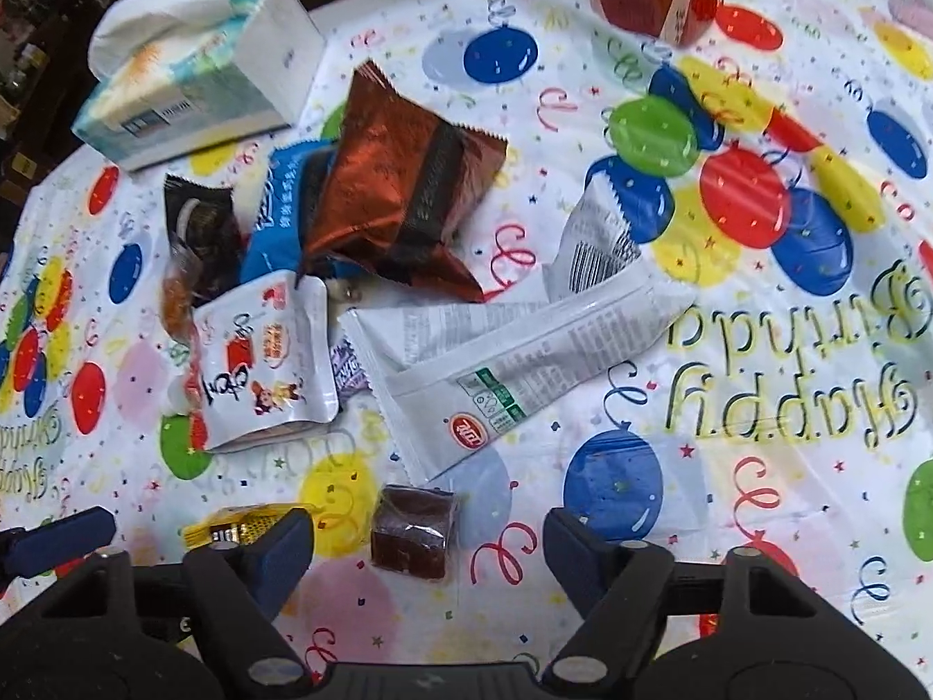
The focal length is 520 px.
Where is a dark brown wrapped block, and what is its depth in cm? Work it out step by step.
Location: (414, 533)
Endpoints: (403, 574), (419, 488)
Span in pixels = sqrt((419 - 403)^2 + (574 - 488)^2) = 87 px
True span: about 3.3 cm
Depth = focal length * true span / span in pixels = 520 * 3.3 / 87 = 19.7 cm
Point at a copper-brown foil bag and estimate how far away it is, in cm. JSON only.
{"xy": [400, 183], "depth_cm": 18.1}
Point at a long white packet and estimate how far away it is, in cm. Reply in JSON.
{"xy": [490, 363], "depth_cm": 17.8}
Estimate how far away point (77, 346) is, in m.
0.308
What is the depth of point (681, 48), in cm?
21.0
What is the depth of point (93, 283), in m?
0.317
